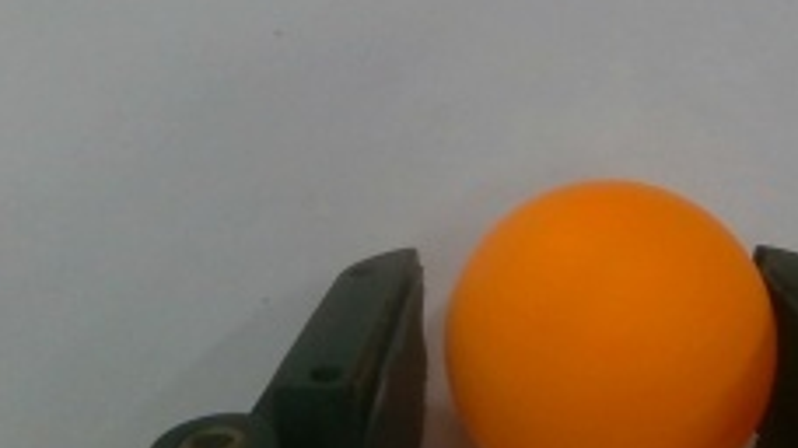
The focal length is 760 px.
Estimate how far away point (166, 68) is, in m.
0.136
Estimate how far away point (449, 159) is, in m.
0.131
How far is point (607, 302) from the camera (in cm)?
6.8
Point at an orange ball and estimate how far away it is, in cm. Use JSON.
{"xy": [610, 351], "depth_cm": 6.7}
